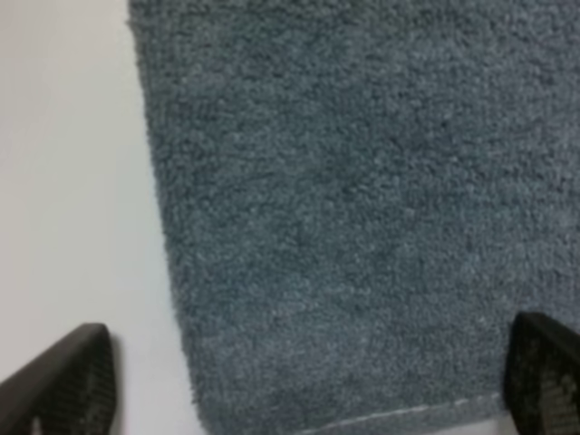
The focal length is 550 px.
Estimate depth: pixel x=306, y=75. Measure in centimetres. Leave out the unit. 10.8
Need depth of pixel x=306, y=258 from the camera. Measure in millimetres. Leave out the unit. 112
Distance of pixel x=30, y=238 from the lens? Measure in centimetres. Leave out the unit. 11.8
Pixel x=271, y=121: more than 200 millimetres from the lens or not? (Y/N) N
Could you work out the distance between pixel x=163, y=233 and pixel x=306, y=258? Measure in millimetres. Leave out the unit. 31
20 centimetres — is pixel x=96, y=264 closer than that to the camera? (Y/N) Y
